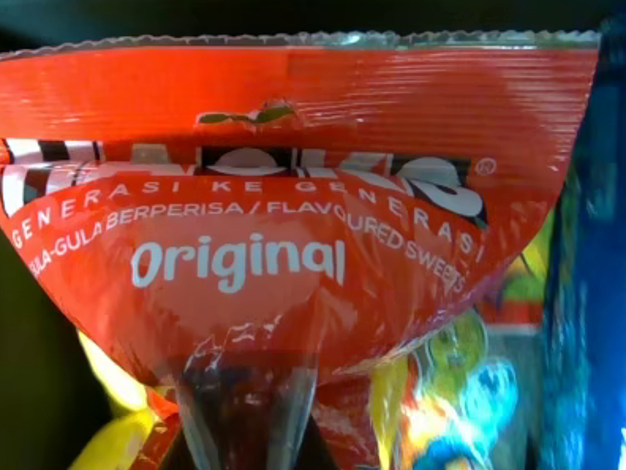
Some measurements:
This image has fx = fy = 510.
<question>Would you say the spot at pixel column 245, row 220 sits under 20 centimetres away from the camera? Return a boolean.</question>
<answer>True</answer>
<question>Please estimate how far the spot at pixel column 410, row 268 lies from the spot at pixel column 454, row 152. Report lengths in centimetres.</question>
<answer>2.4</answer>
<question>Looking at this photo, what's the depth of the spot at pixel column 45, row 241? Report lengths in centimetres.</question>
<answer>8.8</answer>
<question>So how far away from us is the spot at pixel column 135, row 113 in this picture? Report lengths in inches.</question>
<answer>3.6</answer>
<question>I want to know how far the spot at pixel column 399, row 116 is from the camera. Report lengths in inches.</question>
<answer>3.8</answer>
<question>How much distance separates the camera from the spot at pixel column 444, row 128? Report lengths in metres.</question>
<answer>0.097</answer>
